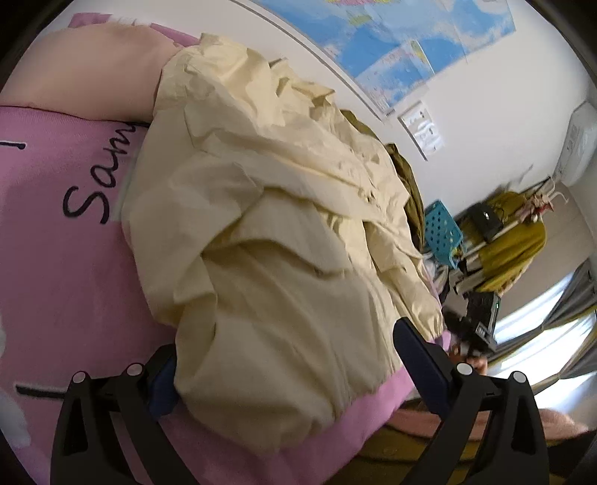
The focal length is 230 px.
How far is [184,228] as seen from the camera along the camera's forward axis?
90 millimetres

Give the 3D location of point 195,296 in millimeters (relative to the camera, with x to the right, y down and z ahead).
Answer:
(-42, 17, 85)

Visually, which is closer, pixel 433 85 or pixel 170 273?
pixel 170 273

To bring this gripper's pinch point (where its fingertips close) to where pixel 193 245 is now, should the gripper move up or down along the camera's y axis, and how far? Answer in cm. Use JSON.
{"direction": "up", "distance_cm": 3.9}

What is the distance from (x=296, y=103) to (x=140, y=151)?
0.346 meters

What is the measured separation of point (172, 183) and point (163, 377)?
8.9 centimetres

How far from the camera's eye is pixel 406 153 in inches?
24.05

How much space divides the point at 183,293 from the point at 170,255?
0.017m

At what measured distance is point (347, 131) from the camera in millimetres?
404

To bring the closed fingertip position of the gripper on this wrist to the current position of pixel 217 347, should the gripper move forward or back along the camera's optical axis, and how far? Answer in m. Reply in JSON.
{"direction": "back", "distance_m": 0.049}

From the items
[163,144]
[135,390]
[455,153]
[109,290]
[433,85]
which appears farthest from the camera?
[455,153]

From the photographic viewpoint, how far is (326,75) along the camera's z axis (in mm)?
360

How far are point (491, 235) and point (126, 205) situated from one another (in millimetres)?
1383

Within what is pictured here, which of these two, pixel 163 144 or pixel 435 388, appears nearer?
pixel 435 388

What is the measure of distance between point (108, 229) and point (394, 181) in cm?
47.7

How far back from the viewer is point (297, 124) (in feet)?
0.870

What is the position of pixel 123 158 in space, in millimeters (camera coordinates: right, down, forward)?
(-120, -66, 112)

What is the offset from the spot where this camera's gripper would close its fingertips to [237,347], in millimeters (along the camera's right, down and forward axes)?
(-24, 3, -45)

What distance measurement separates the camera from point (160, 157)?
0.110m

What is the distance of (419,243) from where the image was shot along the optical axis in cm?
58.9

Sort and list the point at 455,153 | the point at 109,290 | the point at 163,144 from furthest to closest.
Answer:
the point at 455,153
the point at 163,144
the point at 109,290

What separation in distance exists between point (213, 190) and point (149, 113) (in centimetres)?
11.4

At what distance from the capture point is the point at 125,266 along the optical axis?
90mm

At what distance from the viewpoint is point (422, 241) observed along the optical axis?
606 mm

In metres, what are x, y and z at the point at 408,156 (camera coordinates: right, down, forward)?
(0.350, -0.314, 0.624)

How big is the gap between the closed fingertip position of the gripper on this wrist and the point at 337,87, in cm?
48.0

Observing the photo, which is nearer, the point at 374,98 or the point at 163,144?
the point at 163,144
